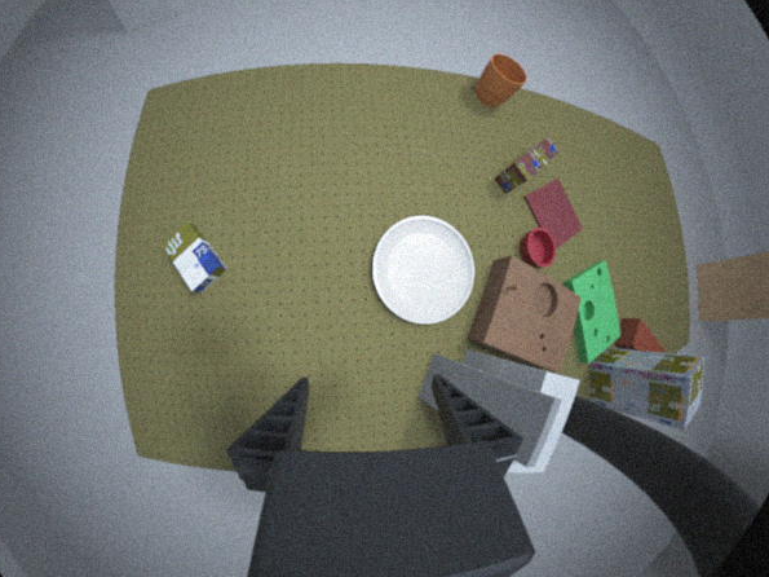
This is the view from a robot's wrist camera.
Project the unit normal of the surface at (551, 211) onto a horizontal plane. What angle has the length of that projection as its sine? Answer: 0 deg
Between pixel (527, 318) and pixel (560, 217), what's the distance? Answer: 212 mm
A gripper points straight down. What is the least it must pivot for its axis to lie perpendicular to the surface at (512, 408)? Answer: 78 deg
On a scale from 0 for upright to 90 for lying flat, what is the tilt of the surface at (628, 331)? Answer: 1 deg
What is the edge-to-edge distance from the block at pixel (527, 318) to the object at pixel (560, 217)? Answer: 62 mm
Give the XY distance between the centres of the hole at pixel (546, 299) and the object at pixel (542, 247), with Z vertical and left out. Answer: 82 mm
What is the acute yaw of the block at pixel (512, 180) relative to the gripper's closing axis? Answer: 37 deg
